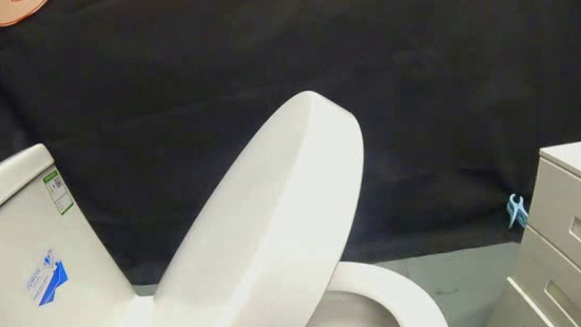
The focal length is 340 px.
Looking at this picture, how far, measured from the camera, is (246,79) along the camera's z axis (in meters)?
0.987

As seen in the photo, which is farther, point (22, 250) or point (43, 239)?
point (43, 239)

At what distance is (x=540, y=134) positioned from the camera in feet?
3.567

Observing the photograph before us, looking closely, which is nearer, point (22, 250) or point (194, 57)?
point (22, 250)

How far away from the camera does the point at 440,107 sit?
42.41 inches

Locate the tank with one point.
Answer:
(3, 292)

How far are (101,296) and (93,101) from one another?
758 mm

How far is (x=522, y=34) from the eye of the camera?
927 mm

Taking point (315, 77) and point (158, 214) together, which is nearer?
point (315, 77)

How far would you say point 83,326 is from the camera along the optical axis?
0.384 meters

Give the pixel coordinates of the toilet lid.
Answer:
[267,250]

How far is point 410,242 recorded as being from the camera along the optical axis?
1.308 meters

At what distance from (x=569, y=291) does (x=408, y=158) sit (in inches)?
33.95

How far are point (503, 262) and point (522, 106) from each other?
0.722 meters

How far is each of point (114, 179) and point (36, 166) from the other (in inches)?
27.86

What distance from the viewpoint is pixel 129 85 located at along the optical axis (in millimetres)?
946

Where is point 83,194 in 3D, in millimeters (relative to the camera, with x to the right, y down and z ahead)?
(-777, 104, 1104)

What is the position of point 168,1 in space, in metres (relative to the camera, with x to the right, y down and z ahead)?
(-0.348, -0.559, 0.837)

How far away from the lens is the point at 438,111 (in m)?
1.083
